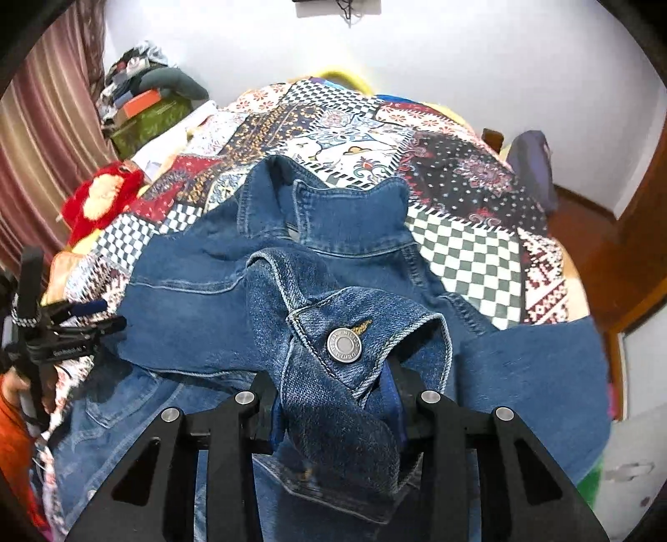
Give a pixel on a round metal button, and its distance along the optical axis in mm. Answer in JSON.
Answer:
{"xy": [343, 345], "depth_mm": 103}

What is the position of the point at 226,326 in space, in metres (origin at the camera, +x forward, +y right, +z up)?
(0.210, -0.098, -0.039)

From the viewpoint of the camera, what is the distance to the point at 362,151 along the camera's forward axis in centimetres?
33.4

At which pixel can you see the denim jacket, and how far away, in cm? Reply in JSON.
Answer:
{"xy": [333, 249], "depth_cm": 24.7}

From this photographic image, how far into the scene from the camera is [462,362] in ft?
0.57

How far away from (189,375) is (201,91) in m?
1.81

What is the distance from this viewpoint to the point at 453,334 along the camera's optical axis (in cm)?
20.0

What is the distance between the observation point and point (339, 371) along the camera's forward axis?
9.8 cm

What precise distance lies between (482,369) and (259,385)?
151 mm

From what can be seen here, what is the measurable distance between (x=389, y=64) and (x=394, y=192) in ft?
4.11

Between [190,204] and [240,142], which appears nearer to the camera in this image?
[190,204]

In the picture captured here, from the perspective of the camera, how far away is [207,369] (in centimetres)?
18.7

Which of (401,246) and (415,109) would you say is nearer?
(401,246)

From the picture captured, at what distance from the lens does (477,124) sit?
1.06m

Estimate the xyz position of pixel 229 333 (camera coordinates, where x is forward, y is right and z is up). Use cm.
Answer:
(20.5, -9.2, -4.4)

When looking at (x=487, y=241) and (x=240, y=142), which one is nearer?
(x=487, y=241)

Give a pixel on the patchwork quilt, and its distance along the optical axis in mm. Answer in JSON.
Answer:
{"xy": [471, 249], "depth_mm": 260}

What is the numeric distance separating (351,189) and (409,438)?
0.25 metres

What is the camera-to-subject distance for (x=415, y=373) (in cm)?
9.1

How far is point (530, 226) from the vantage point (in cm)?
27.9
